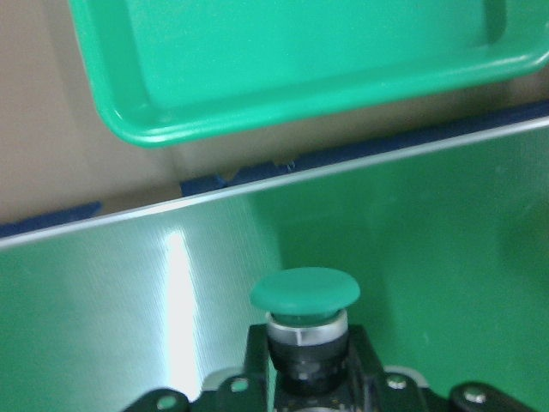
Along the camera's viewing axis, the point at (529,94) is 23.0 centimetres out.
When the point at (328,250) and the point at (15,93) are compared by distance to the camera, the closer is the point at (328,250).
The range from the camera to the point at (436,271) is 18.0 centimetres.
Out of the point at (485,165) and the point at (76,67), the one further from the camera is the point at (76,67).
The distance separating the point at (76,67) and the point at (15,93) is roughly 4.1 centimetres.
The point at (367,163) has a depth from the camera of 17.2 centimetres.
